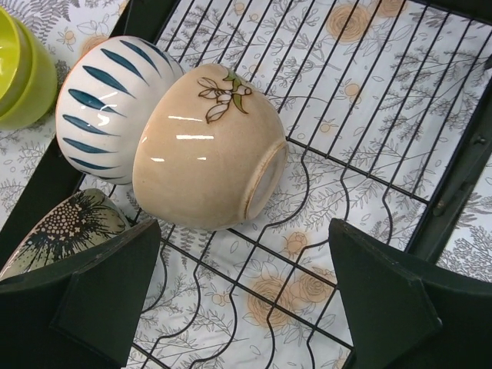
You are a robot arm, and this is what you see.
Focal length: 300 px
Is the beige bowl located at (212, 150) left or right of the gripper, and by how much (mm)? Just the number. Count left as positive.
=> 17
What's the remaining forward stroke to the beige bowl located at (212, 150) (mm)? Just the number.
=> 39
How far must the arm move sideways so the gripper is aligned with the blue-white patterned bowl located at (111, 92) (mm)? Just the number. Use signs: + is left.
=> 80
what's the forward distance to the blue-white patterned bowl located at (111, 92) from the fingertips along the gripper's pointing direction
I need it in mm. Just the number.
=> 79
